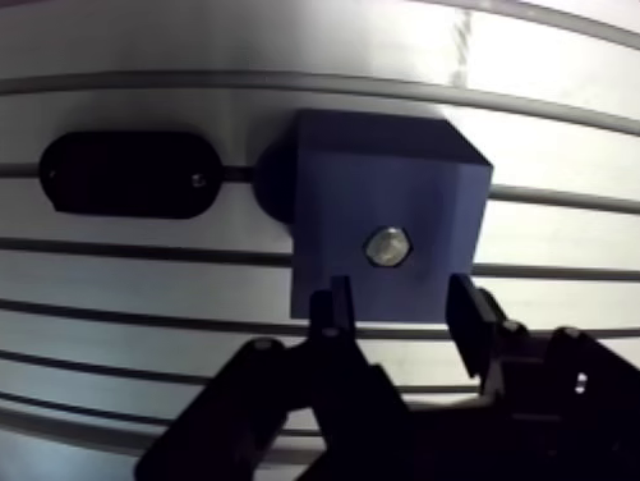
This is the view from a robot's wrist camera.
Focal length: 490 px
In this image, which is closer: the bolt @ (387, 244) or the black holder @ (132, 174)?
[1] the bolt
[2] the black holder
1
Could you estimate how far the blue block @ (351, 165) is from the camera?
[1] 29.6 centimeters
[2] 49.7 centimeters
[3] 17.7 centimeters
3
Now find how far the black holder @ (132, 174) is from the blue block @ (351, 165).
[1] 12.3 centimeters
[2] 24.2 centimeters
1
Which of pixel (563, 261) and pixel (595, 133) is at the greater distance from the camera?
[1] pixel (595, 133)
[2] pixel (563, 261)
2
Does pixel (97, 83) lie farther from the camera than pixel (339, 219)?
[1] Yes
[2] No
1
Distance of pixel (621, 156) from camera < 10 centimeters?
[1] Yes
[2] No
2
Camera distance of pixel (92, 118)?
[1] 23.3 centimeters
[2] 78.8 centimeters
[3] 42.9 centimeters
1
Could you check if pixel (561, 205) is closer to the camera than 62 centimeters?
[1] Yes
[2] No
1
